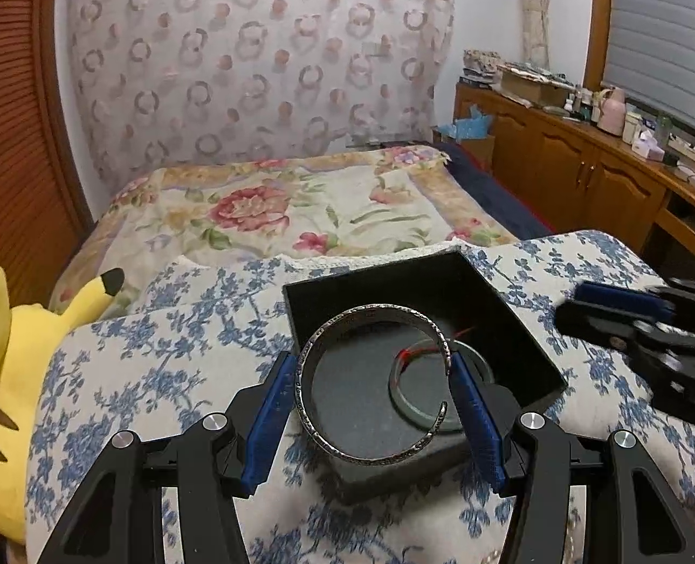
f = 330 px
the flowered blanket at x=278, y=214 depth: 94.9 cm
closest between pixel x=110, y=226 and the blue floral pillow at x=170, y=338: the blue floral pillow at x=170, y=338
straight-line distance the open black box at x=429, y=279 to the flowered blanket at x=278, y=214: 78.5 cm
